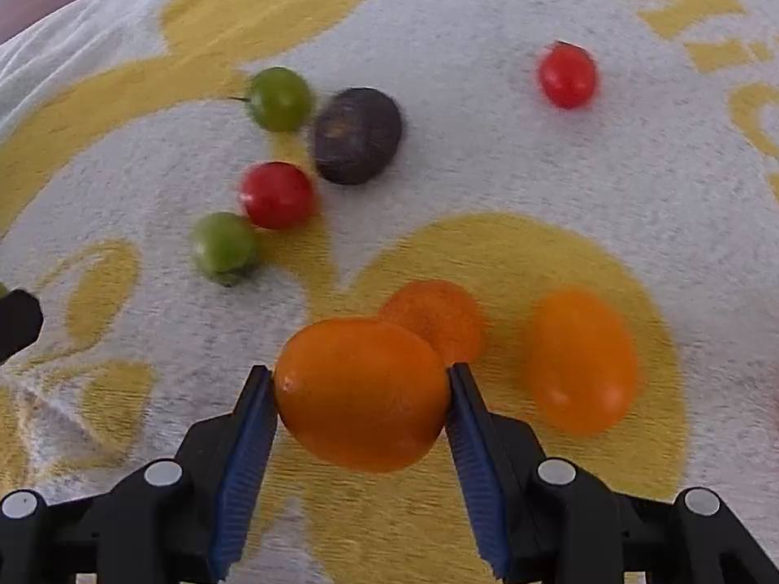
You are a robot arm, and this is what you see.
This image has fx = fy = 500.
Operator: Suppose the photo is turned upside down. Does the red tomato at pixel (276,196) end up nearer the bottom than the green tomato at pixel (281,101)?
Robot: no
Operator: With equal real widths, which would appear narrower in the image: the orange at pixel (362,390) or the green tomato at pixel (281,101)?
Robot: the green tomato
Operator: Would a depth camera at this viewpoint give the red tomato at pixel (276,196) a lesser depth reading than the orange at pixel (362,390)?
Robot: no
